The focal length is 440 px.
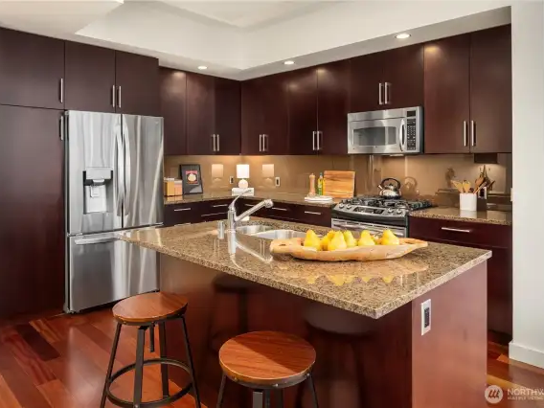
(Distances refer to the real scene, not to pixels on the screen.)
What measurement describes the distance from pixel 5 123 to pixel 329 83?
2907 millimetres

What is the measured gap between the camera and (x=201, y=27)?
4464 mm

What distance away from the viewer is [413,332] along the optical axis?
5.01ft

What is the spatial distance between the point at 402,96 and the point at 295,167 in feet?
5.76

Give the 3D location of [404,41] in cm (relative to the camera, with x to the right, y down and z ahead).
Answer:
(112, -138, 377)

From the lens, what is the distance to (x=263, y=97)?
202 inches

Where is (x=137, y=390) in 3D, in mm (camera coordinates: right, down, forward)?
(-590, 817, 1934)

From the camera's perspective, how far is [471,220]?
3.23 meters

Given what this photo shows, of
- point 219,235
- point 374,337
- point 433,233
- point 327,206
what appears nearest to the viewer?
point 374,337

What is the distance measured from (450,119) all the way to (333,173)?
1.53 meters

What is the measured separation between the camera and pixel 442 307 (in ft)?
5.66

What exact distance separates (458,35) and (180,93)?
2774mm

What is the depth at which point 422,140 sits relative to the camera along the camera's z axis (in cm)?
383

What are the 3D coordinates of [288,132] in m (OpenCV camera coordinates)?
(0.19, -0.79, 4.90)

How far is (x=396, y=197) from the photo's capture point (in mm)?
4223

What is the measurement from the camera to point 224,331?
227cm

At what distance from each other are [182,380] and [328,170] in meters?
3.00

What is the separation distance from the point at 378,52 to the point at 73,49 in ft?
8.76

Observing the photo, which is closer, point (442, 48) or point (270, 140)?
point (442, 48)

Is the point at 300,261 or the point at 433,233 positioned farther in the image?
the point at 433,233

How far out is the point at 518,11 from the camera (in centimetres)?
288

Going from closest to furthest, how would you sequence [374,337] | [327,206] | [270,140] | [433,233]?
[374,337] → [433,233] → [327,206] → [270,140]

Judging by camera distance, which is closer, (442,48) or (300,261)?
(300,261)
